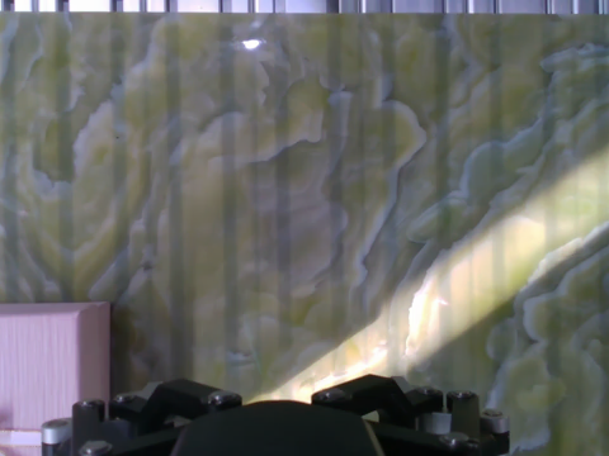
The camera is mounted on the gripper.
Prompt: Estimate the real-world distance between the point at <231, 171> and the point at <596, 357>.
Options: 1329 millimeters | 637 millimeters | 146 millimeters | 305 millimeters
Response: 305 millimeters

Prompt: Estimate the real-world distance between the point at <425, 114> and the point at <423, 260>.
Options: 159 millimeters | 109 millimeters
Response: 109 millimeters

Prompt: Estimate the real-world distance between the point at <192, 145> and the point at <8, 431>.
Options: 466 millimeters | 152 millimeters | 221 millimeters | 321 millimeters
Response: 221 millimeters

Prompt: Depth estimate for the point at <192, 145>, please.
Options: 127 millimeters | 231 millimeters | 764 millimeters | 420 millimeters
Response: 420 millimeters

